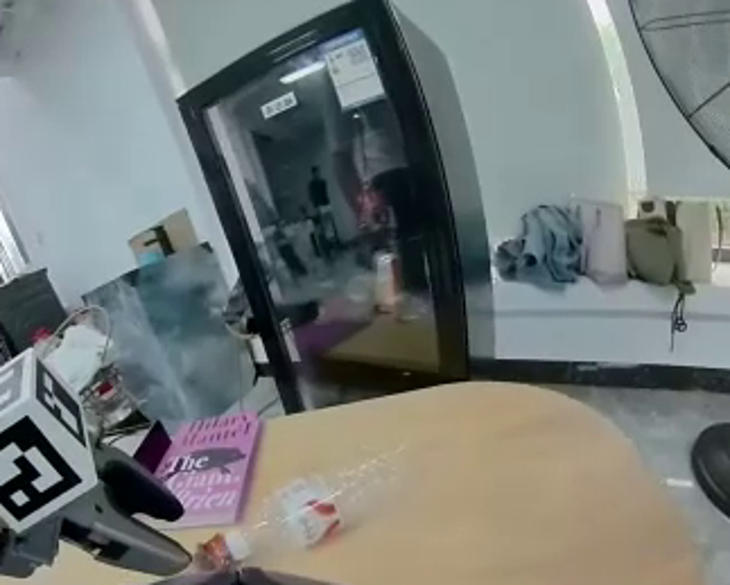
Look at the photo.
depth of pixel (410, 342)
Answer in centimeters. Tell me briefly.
About 62.5 cm.
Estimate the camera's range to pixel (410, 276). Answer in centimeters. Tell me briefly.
Pixel (410, 276) sits about 58.8 cm away.
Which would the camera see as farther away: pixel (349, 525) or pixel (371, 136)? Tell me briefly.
Looks like pixel (371, 136).
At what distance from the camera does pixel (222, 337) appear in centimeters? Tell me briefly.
Looks like 153.7 cm.
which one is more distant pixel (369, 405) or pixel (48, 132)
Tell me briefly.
Pixel (48, 132) is deeper.
